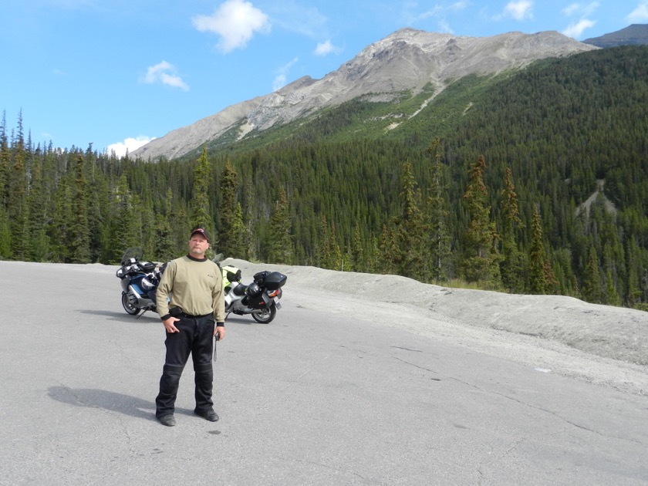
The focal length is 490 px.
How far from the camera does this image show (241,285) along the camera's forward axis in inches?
476

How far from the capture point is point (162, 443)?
4.40 meters

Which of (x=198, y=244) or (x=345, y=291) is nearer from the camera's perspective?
(x=198, y=244)

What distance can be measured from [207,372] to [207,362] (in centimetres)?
12

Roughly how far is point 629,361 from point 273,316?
7540 mm

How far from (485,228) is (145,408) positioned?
37.0 metres

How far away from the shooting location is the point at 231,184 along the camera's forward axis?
54094 mm

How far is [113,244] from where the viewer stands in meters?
74.9

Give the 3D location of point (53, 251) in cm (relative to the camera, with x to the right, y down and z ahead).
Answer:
(-4014, 120, 7300)

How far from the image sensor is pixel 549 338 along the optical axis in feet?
37.9

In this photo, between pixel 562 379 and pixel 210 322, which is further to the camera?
pixel 562 379

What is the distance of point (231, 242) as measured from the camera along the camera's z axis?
178 ft

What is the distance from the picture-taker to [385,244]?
65000mm

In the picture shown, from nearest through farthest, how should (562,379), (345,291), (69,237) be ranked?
(562,379) → (345,291) → (69,237)

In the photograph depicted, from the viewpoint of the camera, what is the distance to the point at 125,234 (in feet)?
238

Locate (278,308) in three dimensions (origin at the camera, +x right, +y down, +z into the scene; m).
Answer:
(-1.15, 1.68, 12.54)

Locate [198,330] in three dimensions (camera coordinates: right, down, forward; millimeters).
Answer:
(-1296, 905, 5082)

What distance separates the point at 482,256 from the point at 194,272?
122ft

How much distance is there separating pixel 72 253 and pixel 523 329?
73934 mm

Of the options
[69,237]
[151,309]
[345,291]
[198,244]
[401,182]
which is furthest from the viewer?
[69,237]

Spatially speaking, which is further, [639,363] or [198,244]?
[639,363]

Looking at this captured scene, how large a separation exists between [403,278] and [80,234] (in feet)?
216

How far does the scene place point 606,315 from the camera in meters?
11.6
